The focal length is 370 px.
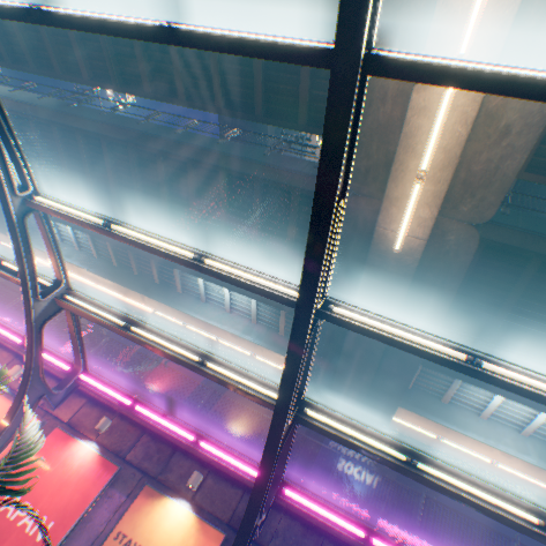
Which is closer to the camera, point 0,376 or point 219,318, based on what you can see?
point 0,376

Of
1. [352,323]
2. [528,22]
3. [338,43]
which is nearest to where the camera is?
[338,43]

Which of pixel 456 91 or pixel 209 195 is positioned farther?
pixel 209 195

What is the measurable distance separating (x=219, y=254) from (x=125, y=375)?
6.87 m

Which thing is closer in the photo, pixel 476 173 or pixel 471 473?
pixel 476 173

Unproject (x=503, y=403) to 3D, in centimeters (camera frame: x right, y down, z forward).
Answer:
(1042, 594, 1658)

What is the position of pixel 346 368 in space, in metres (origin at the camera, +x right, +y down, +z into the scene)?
(3.11, 4.09, 15.47)

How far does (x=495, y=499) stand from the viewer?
655 cm

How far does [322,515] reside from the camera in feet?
29.2

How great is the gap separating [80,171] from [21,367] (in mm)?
12829

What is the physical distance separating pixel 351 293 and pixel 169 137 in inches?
465

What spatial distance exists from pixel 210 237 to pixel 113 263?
10173 mm

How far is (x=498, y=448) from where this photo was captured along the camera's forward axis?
53.0 ft

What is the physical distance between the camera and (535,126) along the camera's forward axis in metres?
8.67

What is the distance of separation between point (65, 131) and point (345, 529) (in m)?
22.1

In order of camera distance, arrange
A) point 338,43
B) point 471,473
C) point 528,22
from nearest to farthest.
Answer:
point 338,43 → point 528,22 → point 471,473

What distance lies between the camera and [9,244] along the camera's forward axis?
27438mm

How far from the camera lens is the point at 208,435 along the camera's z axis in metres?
11.3

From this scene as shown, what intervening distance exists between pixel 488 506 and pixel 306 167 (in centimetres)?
1343

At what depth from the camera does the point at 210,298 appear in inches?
882

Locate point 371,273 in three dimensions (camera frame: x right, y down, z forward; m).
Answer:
(3.19, 0.04, 12.13)

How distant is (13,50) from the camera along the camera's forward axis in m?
18.5

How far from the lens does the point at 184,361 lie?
28.2ft
